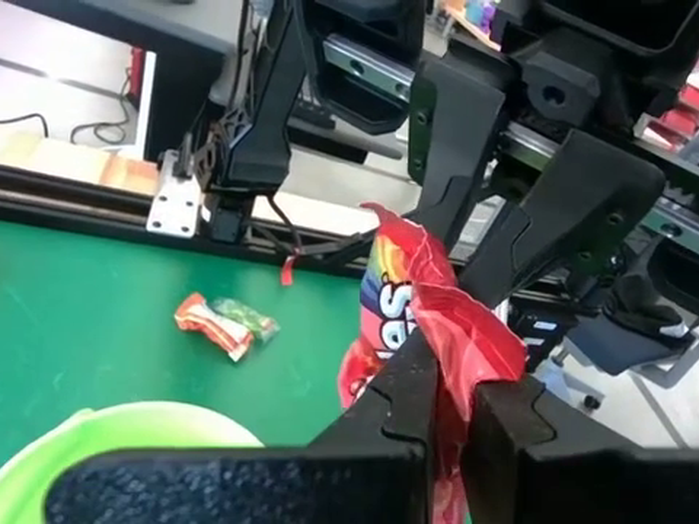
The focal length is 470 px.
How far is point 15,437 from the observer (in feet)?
1.180

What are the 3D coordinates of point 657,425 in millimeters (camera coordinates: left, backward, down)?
(-1414, -2003, 754)

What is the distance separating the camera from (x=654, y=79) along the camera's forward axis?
0.125 meters

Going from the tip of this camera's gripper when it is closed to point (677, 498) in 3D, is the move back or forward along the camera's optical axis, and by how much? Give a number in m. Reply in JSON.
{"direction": "back", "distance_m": 0.074}

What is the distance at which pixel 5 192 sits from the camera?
533mm

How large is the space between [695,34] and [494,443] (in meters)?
0.119

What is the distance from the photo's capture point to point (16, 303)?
1.457ft

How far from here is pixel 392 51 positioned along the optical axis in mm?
168

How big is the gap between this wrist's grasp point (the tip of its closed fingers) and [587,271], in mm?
77

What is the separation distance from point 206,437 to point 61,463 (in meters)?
0.072

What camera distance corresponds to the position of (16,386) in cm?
38.9

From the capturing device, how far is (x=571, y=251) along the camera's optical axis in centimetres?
14.9

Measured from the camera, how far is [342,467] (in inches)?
1.40

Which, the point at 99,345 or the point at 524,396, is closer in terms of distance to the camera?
the point at 524,396

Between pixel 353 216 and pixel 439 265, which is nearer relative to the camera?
pixel 439 265

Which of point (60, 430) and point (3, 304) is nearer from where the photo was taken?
point (60, 430)

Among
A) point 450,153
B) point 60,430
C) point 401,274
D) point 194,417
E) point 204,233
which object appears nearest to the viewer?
point 401,274

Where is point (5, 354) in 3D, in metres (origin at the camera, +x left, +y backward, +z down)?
(0.274, -0.405, 0.074)

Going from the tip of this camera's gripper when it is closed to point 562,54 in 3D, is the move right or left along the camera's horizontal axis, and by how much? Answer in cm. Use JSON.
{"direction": "right", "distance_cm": 4.0}

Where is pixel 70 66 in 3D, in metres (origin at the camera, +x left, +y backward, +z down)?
(1.310, -2.378, -0.928)

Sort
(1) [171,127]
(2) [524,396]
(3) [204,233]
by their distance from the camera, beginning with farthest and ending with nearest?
(1) [171,127], (3) [204,233], (2) [524,396]

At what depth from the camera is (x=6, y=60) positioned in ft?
7.350

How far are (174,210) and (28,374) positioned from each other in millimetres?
243

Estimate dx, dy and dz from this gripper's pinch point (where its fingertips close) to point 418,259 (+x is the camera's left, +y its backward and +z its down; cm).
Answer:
(0.5, -0.6, -2.1)

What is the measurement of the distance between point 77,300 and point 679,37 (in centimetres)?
49.8

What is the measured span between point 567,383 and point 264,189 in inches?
67.97

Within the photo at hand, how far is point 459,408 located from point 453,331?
15mm
